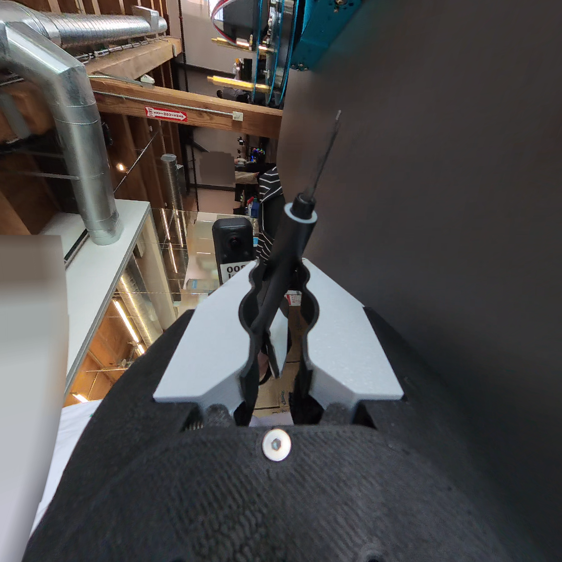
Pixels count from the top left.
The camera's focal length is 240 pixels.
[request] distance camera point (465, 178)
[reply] 7.9 cm
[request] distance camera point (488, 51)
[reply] 7.3 cm
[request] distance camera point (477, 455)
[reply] 5.2 cm
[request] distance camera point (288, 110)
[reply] 34.2 cm
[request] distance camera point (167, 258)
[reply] 480.3 cm
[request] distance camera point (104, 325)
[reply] 386.8 cm
